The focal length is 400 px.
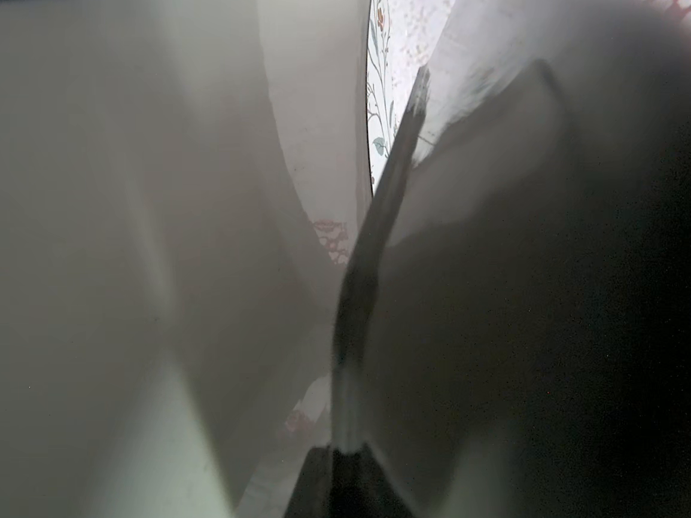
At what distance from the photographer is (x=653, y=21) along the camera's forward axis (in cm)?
31.8

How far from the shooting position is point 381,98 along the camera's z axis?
1.116 feet

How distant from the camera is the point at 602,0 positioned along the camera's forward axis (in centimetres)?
32.1

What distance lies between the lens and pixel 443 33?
37.3 cm

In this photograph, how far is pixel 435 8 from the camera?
1.202 feet
